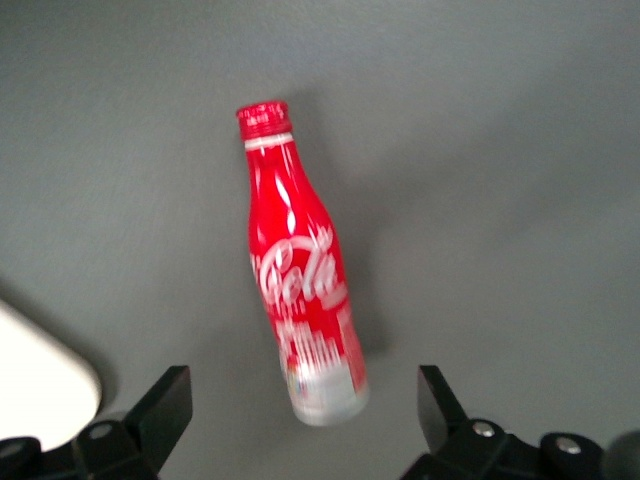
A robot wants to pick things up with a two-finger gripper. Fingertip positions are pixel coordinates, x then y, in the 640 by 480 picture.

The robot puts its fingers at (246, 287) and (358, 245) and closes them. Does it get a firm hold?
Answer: Yes

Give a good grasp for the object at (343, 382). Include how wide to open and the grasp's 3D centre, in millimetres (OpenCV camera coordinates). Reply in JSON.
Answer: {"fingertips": [[242, 278], [359, 252]], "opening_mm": 70, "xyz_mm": [-14, 15, 227]}

